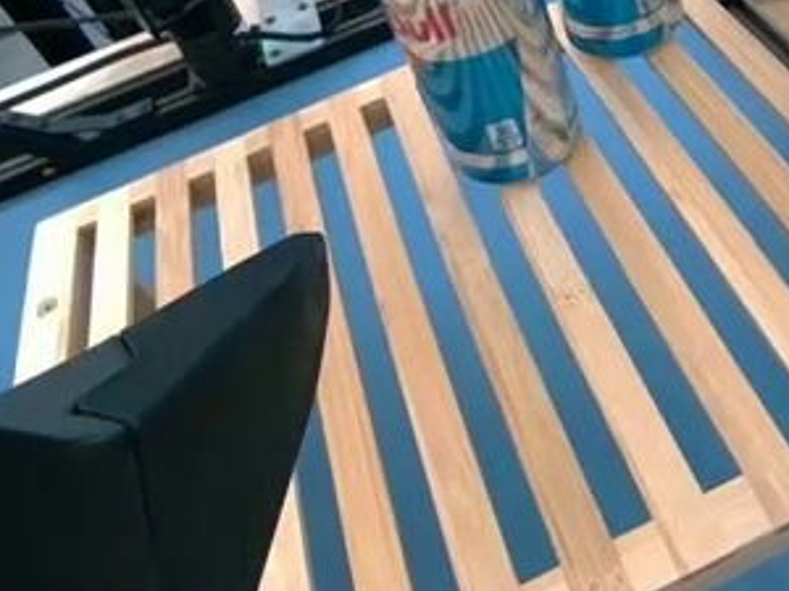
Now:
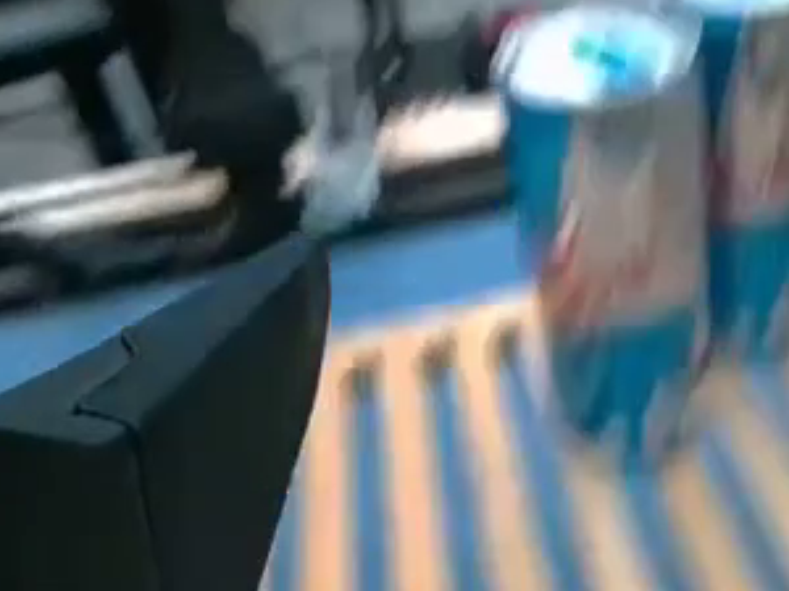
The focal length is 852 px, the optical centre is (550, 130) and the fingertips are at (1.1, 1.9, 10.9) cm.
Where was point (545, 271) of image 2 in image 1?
[399, 25]
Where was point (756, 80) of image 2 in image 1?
out of view
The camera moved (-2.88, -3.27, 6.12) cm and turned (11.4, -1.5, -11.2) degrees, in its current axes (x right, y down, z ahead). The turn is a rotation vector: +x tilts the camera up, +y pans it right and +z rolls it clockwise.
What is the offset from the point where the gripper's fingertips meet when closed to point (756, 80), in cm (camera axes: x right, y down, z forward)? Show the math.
Same point in image 1: out of view, so can't triangulate
Depth by eye ~ 24.3 cm
Right of the camera = (x - centre x) * depth / focal length = (756 - 550) * 24.3 / 852 = 5.9 cm
Down from the camera = (y - centre y) * depth / focal length = (80 - 130) * 24.3 / 852 = -1.4 cm
Offset = (right, down, depth) - fingertips = (5.9, -1.4, 24.3) - (1.1, 1.9, 10.9) = (4.8, -3.3, 13.4) cm
Between the fingers? no
